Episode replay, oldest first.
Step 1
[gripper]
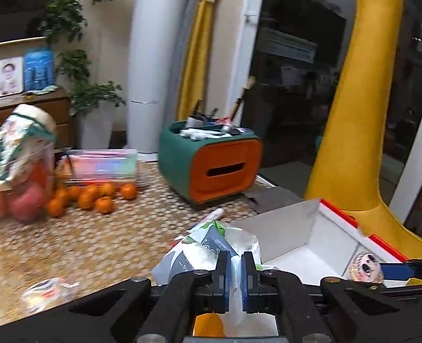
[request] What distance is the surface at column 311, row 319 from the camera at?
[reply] 0.2 feet
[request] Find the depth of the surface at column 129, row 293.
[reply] 0.3 feet
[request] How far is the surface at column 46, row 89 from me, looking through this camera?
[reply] 4.9 feet
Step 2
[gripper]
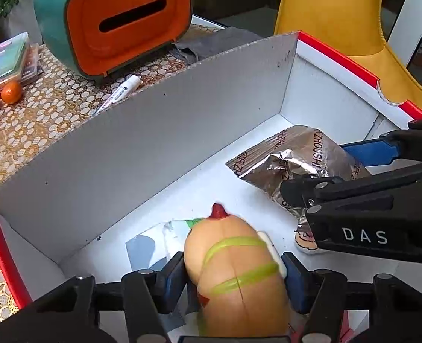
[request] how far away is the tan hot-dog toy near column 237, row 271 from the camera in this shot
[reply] 0.4 feet
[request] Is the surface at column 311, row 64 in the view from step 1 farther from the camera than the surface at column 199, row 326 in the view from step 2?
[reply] yep
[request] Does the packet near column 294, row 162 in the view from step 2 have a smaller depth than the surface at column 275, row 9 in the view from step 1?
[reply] yep
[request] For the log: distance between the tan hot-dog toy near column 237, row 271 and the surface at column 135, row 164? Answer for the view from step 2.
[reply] 0.4 feet
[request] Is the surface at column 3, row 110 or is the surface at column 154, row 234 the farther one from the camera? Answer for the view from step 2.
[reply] the surface at column 3, row 110
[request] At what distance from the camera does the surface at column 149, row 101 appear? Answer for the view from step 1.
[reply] 5.5 feet
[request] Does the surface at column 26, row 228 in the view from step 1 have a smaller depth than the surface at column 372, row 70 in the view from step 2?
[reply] nope
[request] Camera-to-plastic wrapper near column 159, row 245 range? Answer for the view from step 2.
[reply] 0.6 feet
